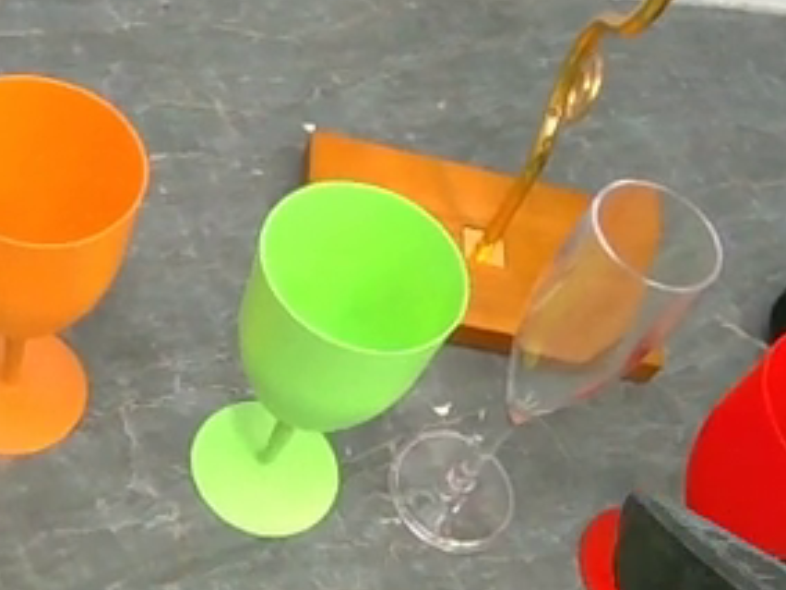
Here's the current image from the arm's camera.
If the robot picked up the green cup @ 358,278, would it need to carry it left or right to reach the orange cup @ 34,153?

left

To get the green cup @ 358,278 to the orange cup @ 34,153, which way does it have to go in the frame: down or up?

up

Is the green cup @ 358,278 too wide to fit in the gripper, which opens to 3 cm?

yes

